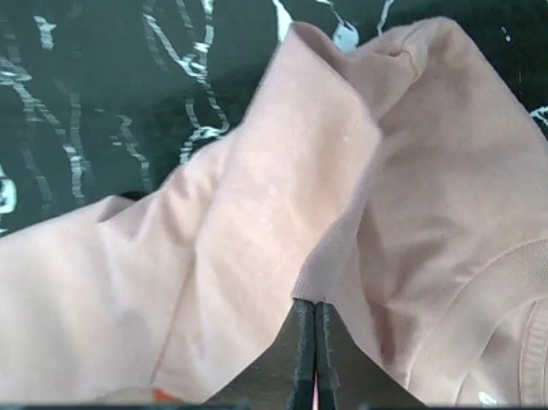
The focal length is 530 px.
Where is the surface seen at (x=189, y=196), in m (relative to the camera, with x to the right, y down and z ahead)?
(-0.037, -0.004, 0.241)

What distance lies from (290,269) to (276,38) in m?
0.10

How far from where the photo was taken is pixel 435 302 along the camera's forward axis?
8.45 inches

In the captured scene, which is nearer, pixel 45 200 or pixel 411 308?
pixel 411 308

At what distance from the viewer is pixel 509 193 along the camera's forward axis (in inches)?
7.78

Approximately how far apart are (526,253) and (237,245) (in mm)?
117

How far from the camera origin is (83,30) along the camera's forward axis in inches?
10.95

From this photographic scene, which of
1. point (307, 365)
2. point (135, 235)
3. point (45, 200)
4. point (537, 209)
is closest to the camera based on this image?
point (307, 365)

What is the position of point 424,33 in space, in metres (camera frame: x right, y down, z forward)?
(0.055, -0.062, 0.194)

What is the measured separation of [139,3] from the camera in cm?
26.3

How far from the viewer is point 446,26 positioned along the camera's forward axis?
195mm

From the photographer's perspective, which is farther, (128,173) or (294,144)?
(128,173)

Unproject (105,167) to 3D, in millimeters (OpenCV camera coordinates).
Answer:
(-87, -19, 287)

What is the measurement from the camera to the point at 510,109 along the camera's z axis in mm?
195

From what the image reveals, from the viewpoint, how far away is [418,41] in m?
0.19

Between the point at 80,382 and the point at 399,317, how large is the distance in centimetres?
20.0

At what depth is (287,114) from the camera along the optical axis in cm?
20.2

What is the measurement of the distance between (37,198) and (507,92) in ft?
0.82

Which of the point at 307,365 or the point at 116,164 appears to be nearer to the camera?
the point at 307,365

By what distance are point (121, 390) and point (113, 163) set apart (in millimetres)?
125

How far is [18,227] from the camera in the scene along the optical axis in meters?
0.32

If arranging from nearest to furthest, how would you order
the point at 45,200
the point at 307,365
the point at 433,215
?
1. the point at 307,365
2. the point at 433,215
3. the point at 45,200

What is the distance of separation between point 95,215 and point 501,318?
0.20m
